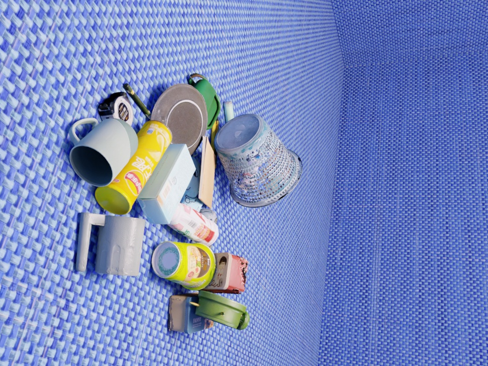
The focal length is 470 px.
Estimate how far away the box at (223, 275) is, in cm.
111.7
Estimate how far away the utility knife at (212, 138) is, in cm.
131.4
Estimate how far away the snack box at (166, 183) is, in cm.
97.4
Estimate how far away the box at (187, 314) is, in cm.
114.2
